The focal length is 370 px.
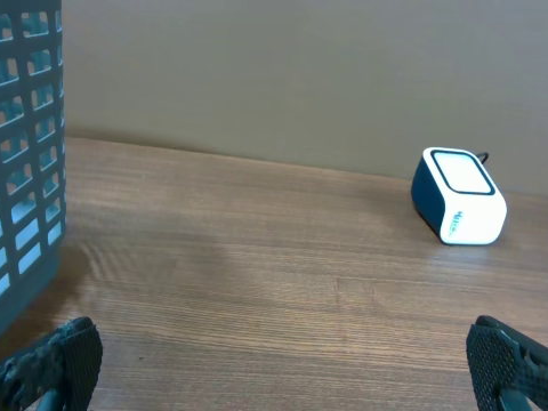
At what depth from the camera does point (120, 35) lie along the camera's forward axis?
0.541 m

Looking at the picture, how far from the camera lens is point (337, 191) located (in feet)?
1.841

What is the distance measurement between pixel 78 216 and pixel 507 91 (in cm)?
62.8

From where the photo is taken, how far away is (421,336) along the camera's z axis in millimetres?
329

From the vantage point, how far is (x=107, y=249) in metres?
0.382

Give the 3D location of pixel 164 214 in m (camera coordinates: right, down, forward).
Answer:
(-0.131, 0.010, 0.451)

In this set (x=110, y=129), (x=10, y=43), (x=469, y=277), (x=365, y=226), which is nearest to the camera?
(x=10, y=43)

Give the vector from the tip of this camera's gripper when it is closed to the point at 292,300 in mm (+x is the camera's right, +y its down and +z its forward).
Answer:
(16, 56, 255)

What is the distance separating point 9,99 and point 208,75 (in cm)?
36.8

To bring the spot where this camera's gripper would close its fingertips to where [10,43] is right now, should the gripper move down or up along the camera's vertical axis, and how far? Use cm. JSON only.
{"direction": "up", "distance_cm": 12.9}

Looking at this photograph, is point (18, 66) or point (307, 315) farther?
point (307, 315)

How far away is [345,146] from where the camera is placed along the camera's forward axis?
61.7cm

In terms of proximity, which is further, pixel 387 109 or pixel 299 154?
pixel 299 154

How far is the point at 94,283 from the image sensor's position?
33.9 cm

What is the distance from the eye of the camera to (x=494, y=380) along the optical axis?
82mm

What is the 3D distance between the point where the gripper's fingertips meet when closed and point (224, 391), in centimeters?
19.9

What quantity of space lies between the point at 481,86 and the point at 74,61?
618mm

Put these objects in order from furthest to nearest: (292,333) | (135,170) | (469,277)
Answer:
(135,170) > (469,277) > (292,333)

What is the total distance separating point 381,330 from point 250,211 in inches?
8.78

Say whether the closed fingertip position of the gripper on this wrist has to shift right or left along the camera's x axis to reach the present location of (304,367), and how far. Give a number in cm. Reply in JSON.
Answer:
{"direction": "right", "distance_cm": 2.2}

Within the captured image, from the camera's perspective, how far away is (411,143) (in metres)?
0.609

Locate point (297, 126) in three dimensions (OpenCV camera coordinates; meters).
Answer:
(0.038, -0.129, 0.602)

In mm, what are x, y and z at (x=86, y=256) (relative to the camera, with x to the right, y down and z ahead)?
(-185, 50, 369)

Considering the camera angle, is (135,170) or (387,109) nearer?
(135,170)

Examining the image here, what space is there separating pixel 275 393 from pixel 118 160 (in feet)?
1.403

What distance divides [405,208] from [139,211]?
36.7 cm

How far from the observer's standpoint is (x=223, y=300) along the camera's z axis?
340 millimetres
